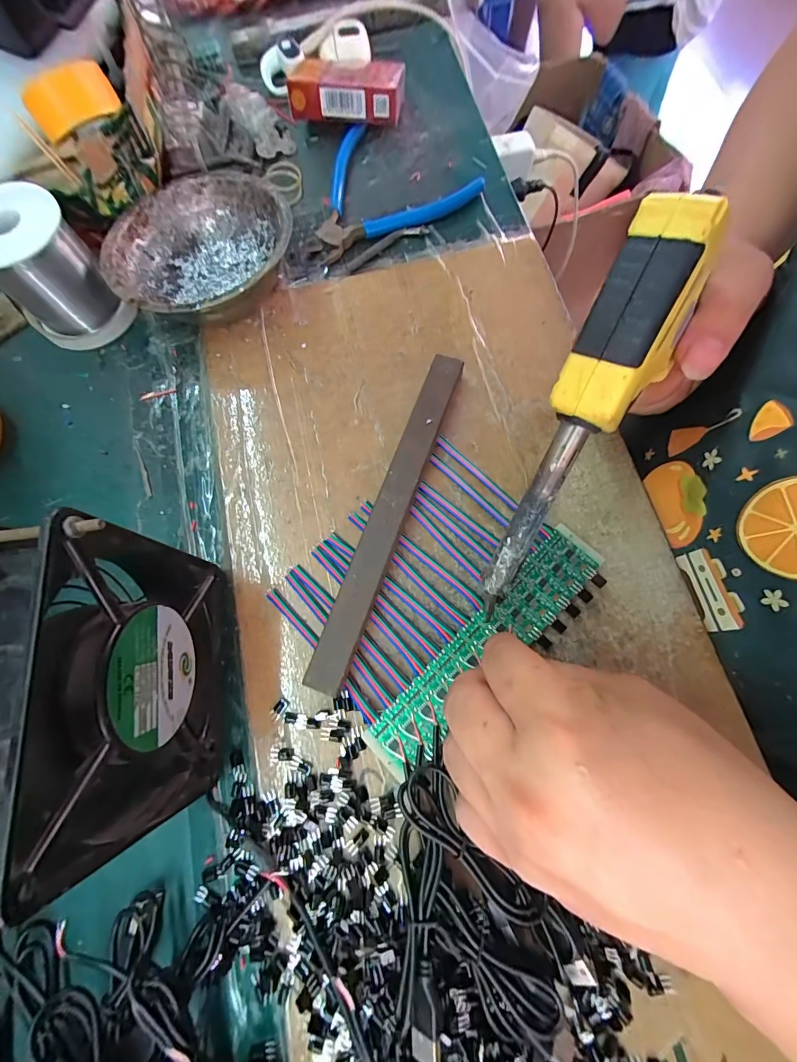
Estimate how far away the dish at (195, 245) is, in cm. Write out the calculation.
Edge pixels: (102, 244), (289, 244)
Actual size: about 13.3 cm
Apparent size = 289 - 102 = 187 px
Focal length: about 400 px
Depth = focal length * actual size / apparent size = 400 * 13.3 / 187 = 28.4 cm
